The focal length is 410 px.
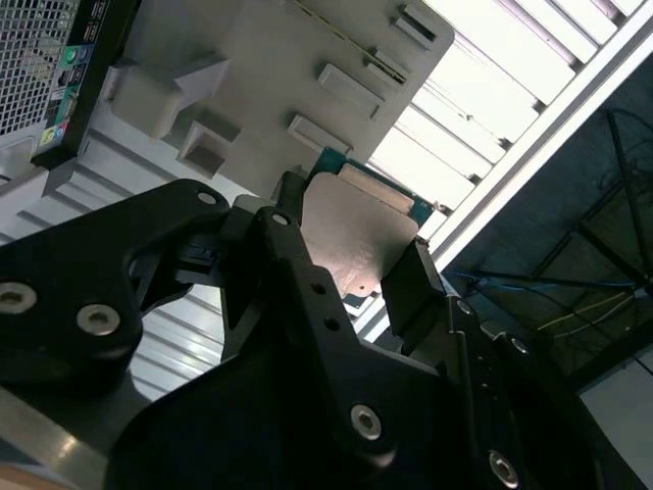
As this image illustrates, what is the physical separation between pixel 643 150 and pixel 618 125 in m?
0.120

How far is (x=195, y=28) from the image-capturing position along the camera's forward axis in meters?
0.312

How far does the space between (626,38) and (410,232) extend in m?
0.310

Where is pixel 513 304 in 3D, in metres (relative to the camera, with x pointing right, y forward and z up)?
(0.646, 1.375, -0.212)

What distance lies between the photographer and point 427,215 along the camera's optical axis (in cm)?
14.1

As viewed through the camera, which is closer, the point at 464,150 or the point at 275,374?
the point at 275,374

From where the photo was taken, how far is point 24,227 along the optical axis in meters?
0.404

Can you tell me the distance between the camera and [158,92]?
0.673 ft

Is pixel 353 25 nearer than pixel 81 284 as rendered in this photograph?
No

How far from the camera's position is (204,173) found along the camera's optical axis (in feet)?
1.088

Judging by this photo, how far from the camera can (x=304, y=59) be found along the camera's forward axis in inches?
12.65

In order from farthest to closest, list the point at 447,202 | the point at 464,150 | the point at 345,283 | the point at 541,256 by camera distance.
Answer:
the point at 541,256 → the point at 447,202 → the point at 464,150 → the point at 345,283

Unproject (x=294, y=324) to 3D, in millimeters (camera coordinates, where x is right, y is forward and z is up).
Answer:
(-6, 77, -15)

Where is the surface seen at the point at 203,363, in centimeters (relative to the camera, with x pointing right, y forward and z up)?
(-14.9, 49.4, -14.8)

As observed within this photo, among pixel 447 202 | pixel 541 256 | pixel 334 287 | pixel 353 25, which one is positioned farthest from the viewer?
pixel 541 256

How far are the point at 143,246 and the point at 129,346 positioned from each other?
25 mm

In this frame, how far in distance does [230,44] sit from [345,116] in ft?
0.354

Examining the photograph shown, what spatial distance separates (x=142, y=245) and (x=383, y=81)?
0.954ft

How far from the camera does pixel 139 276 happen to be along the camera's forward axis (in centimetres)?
8.3

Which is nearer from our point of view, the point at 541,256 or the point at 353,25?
the point at 353,25

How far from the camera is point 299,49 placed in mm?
318

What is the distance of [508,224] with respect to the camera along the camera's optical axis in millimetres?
1256

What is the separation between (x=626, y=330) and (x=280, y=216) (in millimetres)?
1764
